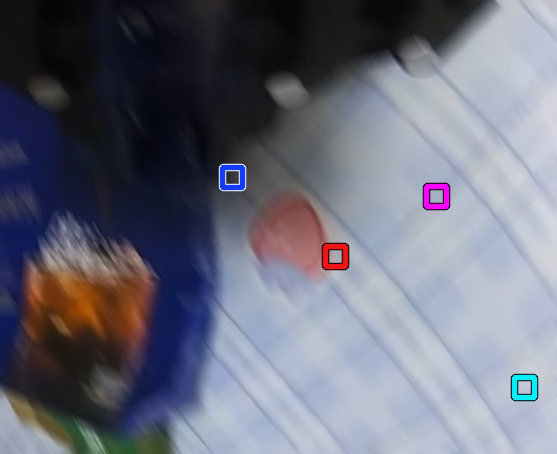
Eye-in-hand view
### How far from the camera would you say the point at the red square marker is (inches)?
The distance from the camera to the point at the red square marker comes out to 5.0 inches.

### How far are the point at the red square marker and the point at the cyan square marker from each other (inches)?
distance from the point at the red square marker to the point at the cyan square marker is roughly 2.9 inches

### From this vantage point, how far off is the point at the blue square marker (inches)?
The distance from the camera to the point at the blue square marker is 5.3 inches.

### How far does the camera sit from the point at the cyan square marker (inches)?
Seen from the camera, the point at the cyan square marker lies at a depth of 4.4 inches.

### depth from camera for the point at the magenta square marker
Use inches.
In camera coordinates, the point at the magenta square marker has a depth of 4.5 inches.

